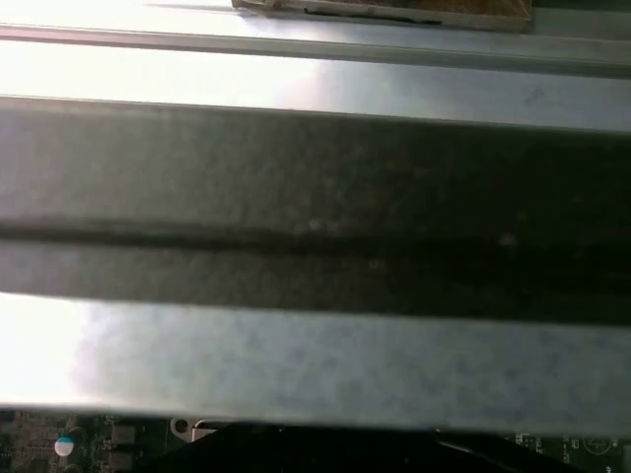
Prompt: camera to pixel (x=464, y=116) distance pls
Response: The depth is 20.5cm.

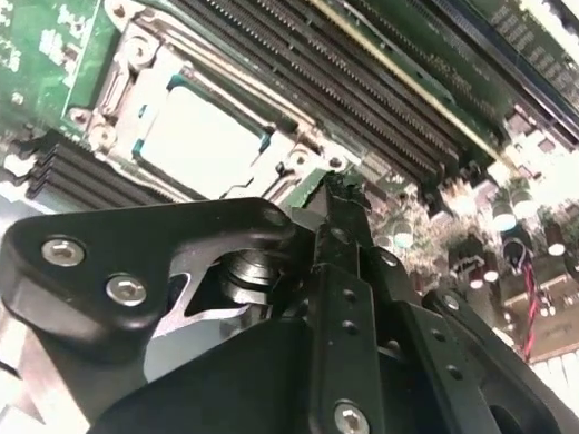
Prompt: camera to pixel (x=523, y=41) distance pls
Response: The depth is 13.2cm.

